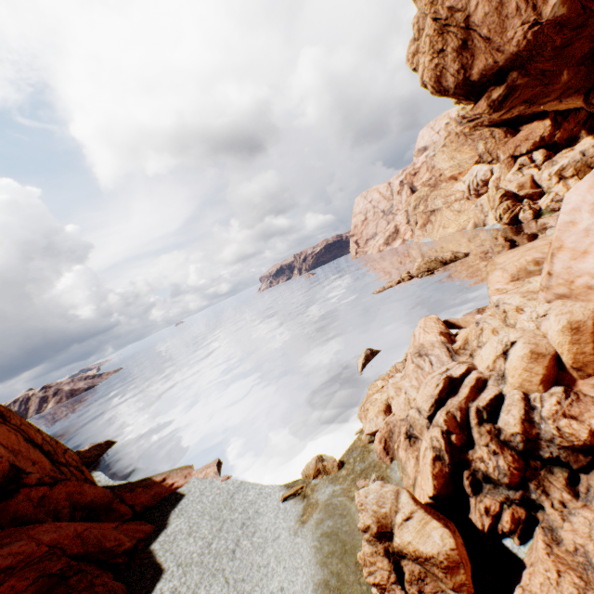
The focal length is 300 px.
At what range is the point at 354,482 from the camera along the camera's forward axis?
15.1 meters

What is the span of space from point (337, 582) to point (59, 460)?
85.5 feet

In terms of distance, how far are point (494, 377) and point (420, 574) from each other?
7001 mm

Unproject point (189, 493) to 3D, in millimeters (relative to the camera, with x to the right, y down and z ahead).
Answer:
(-7354, 13467, 20375)

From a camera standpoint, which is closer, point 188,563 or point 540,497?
point 540,497

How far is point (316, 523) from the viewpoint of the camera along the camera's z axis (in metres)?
13.5

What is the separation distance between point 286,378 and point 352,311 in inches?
797

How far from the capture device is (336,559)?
11398 millimetres

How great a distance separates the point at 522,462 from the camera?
9.91m

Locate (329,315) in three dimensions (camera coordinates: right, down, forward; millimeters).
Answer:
(6115, 3359, 55125)

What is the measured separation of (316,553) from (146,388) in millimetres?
66640

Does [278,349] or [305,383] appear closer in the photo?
[305,383]

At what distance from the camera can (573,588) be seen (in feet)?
23.5

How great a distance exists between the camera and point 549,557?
8.05 m

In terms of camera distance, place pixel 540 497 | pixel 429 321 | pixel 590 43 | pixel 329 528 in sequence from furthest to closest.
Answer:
pixel 590 43 > pixel 429 321 > pixel 329 528 > pixel 540 497

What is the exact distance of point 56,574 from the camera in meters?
11.9

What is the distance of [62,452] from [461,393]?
32.4 m

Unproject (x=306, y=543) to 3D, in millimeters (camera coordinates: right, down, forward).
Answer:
(414, 10468, 12617)

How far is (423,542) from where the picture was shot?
876cm

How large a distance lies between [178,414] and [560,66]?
57.5 meters

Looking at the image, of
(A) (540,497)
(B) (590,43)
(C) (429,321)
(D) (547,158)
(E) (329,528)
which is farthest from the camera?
(D) (547,158)

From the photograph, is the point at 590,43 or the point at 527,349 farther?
the point at 590,43

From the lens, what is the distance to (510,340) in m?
11.3
